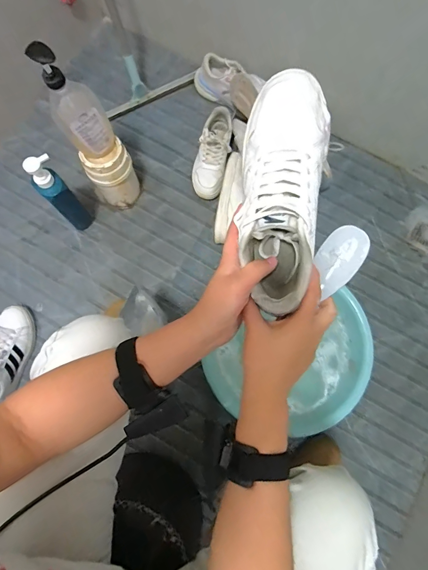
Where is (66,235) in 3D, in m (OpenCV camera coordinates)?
(-0.403, -0.135, 0.900)

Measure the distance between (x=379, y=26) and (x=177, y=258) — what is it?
0.74 m

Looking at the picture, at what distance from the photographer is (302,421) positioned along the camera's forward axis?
2.427ft

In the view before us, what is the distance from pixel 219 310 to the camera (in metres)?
0.34

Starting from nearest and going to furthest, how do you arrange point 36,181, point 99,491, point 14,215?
point 99,491
point 36,181
point 14,215

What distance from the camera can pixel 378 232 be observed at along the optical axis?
93.9 centimetres

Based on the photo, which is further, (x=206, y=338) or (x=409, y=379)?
(x=409, y=379)

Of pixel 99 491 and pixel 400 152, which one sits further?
pixel 400 152

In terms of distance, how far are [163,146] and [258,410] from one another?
0.85 metres

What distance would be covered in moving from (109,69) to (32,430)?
1.09 metres

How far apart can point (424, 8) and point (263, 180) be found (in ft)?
2.41

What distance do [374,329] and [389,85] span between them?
2.036 feet

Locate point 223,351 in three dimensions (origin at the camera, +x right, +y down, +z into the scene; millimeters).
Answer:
(22, 157, 772)

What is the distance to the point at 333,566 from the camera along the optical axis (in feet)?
1.18

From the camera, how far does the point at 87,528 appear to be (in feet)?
1.39

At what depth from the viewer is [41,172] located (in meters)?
0.70

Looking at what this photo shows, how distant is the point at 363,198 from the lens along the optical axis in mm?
908

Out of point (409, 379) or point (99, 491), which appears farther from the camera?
point (409, 379)

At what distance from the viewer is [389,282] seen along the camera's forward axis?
35.35 inches

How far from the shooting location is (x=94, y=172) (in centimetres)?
77.8

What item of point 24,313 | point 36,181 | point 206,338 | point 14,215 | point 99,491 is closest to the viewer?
point 206,338

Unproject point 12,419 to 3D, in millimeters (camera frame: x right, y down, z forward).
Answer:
(-196, 131, 320)

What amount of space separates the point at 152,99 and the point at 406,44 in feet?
2.18
